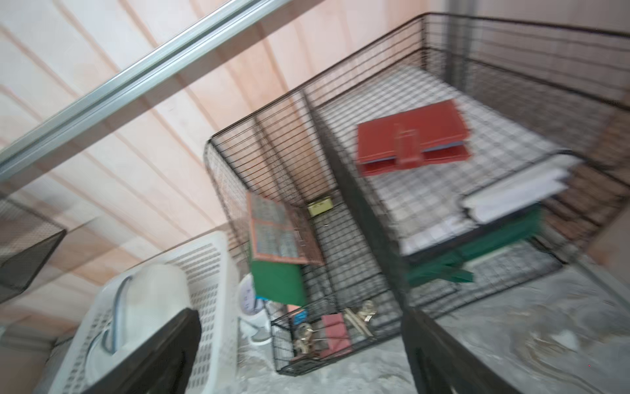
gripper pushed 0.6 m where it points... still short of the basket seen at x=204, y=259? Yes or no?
no

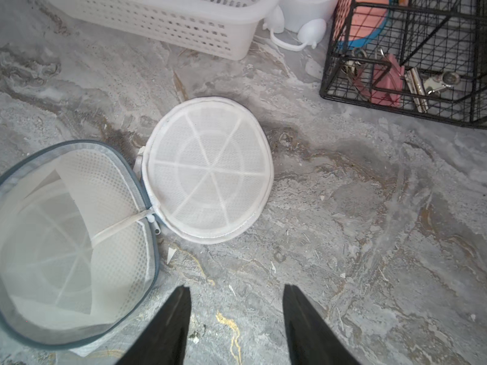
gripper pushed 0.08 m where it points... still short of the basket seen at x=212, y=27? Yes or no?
yes

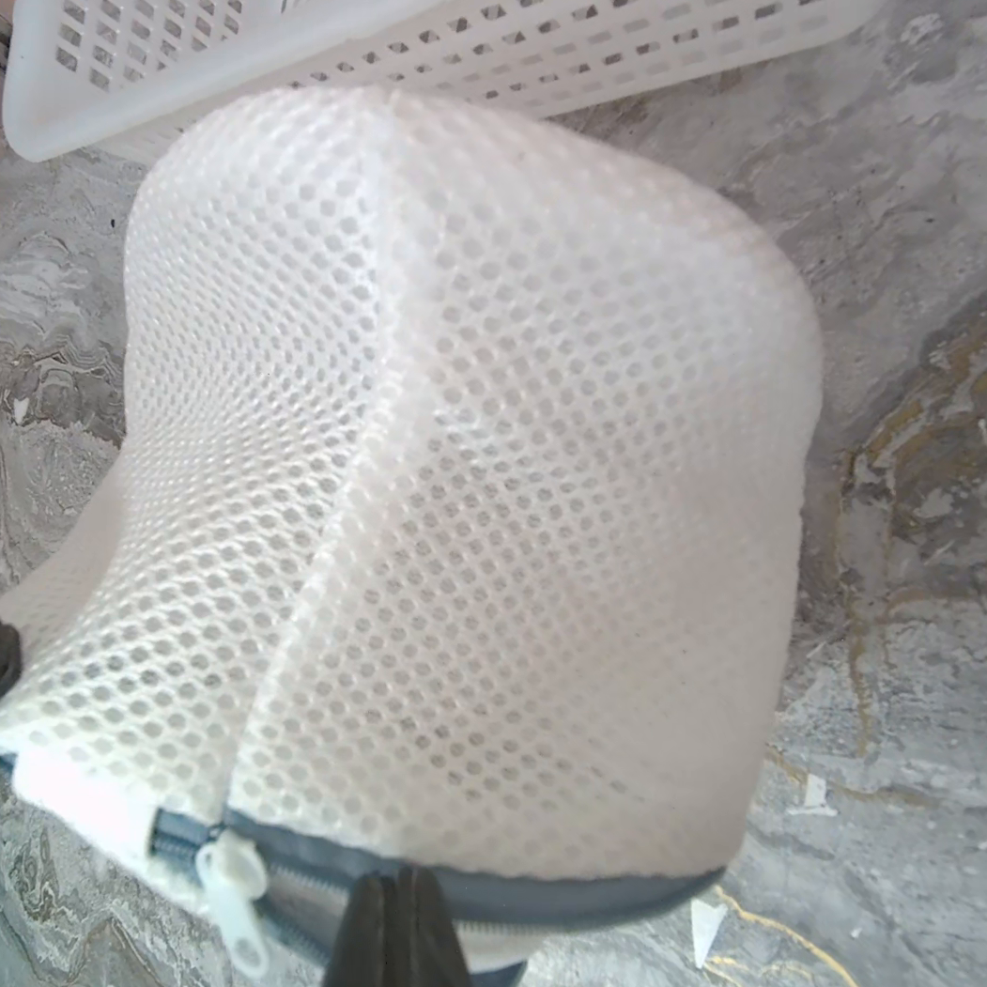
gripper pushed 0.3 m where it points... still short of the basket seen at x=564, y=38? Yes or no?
no

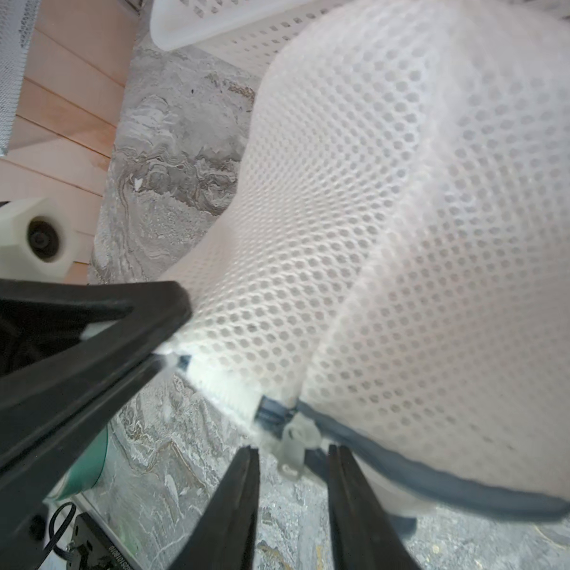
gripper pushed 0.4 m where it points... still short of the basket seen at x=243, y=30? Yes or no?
no

